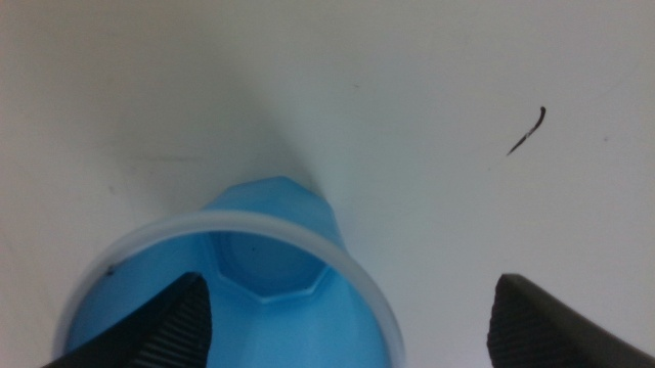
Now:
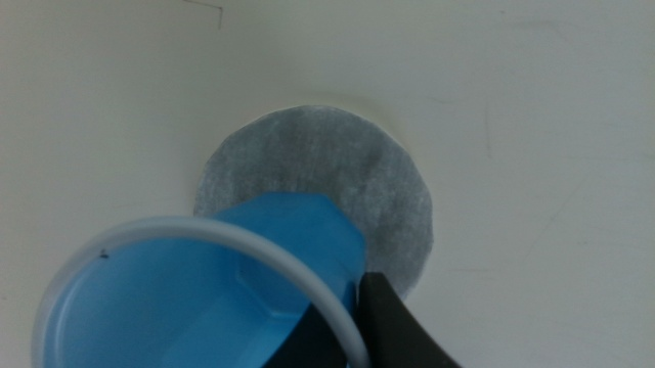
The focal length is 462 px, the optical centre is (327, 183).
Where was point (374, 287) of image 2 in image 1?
on the gripper
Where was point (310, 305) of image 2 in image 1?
on the gripper
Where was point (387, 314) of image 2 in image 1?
on the gripper
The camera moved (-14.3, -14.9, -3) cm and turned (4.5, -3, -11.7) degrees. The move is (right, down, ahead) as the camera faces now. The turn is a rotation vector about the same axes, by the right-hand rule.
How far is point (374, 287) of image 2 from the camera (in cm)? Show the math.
Match in image 1: it moves with the camera, so can't triangulate
Estimated depth ~ 10.5 cm
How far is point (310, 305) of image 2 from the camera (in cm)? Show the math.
Match in image 1: it moves with the camera, so can't triangulate
Estimated depth ~ 9.7 cm
